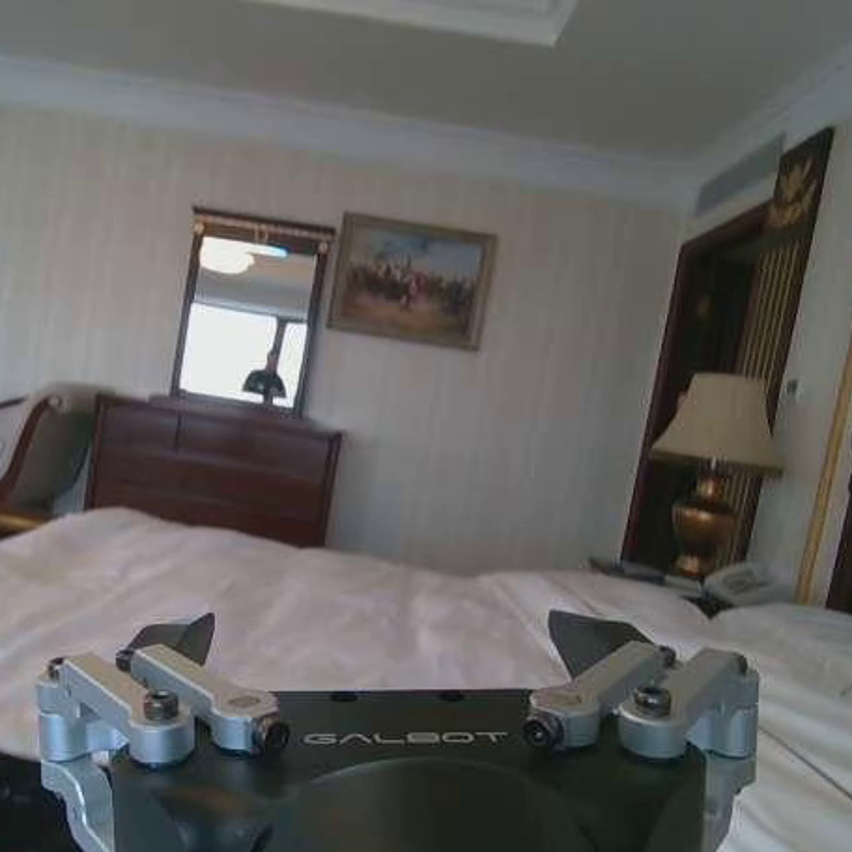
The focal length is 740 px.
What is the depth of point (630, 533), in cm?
361.9
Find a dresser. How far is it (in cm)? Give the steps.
Location: (251, 471)
Opposite edges: (93, 443), (332, 487)
Span in pixels = √((332 - 93)² + (487 - 443)²) = 243 px
Actual span ≈ 109.8 cm
Depth = focal length × actual span / span in pixels = 740 × 109.8 / 243 = 334.4 cm
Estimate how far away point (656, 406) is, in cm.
357.0
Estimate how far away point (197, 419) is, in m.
3.307
